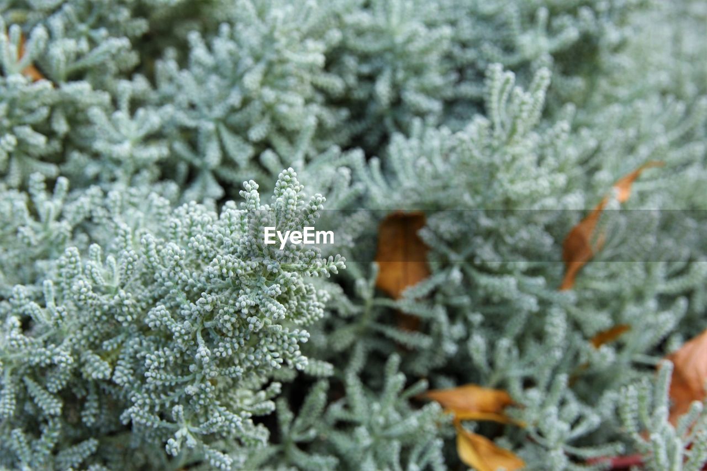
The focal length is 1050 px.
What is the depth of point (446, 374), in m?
0.381
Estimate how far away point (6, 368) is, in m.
0.302
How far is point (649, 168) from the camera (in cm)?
40.0
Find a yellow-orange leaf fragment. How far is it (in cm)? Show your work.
Location: (588, 226)
Edge pixels: (560, 289), (650, 161)
Size in the image = √((650 − 560)² + (289 − 161)²) = 156 px
Real size ≈ 5.5 cm
Distance from the camera = focal length × real size ÷ size in the image = 1050 × 5.5 ÷ 156 = 37.0 cm
